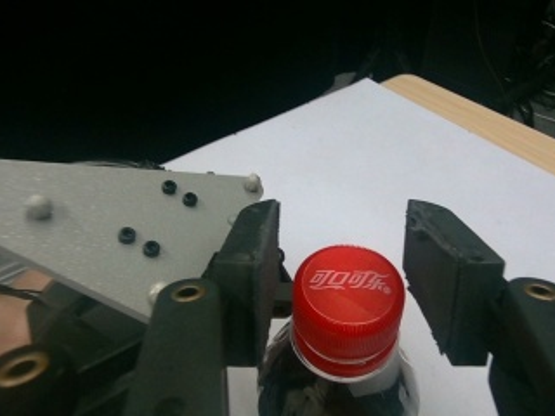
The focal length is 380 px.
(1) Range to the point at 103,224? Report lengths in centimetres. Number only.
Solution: 11
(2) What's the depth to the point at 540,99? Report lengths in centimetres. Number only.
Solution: 173
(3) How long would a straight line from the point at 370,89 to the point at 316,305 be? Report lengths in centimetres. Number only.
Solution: 55
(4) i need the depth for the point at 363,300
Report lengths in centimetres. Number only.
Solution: 8
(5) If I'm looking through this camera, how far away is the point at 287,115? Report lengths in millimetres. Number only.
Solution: 546
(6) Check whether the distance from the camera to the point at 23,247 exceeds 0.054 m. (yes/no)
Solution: Yes.
